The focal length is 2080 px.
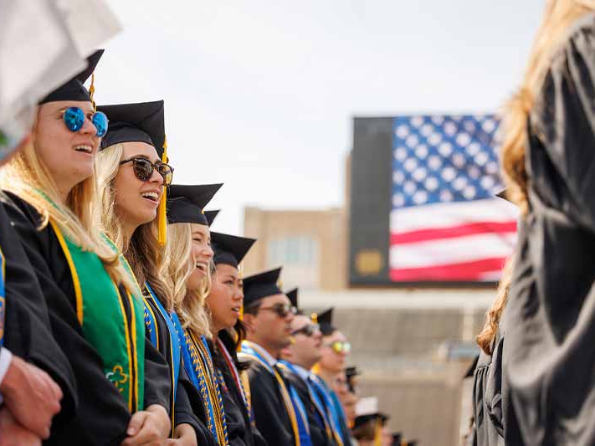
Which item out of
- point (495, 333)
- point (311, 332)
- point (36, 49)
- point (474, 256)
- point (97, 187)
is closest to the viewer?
point (36, 49)

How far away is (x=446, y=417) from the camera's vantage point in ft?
205

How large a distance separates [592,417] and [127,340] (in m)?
2.44

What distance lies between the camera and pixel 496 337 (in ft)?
24.0

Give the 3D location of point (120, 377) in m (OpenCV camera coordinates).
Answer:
(-0.51, 0.45, 6.01)

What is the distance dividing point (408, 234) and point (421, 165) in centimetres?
224

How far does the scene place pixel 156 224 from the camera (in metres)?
8.43

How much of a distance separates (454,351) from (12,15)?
2316 inches

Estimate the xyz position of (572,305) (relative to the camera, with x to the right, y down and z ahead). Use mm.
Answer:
(532, 160, 4004)

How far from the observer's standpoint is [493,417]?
6.69 meters

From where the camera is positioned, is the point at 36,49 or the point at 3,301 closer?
the point at 36,49

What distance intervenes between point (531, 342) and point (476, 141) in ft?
128

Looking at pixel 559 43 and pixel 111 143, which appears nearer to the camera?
pixel 559 43

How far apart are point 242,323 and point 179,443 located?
5174 mm

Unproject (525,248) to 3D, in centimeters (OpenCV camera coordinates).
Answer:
(46, 5, 416)

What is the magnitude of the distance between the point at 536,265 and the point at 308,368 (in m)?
14.0

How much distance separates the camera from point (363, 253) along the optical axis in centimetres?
4255

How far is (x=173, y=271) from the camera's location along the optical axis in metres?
9.19

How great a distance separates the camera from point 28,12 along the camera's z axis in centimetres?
357

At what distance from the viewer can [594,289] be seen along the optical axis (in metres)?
3.93

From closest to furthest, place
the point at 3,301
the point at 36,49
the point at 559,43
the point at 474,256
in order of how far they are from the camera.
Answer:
1. the point at 36,49
2. the point at 559,43
3. the point at 3,301
4. the point at 474,256

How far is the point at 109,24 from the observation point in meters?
3.88

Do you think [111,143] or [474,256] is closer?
[111,143]
